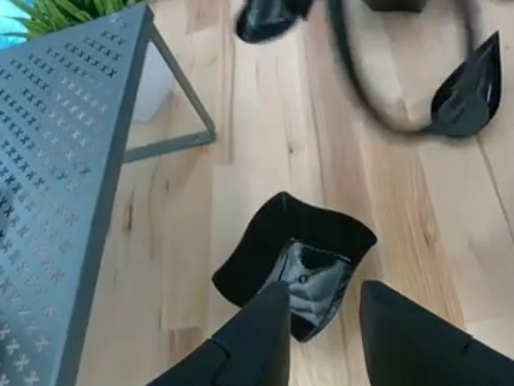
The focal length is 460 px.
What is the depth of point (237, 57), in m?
0.48
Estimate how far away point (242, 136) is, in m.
0.42
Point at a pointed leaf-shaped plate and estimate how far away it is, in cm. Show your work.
Location: (467, 98)
Edge pixels: (437, 131), (500, 68)
Apparent span = sqrt((500 - 437)^2 + (131 - 68)^2) = 89 px
Actual span ≈ 6.8 cm
Distance = focal length * actual span / apparent span = 460 * 6.8 / 89 = 35.1 cm
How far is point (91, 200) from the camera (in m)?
0.24
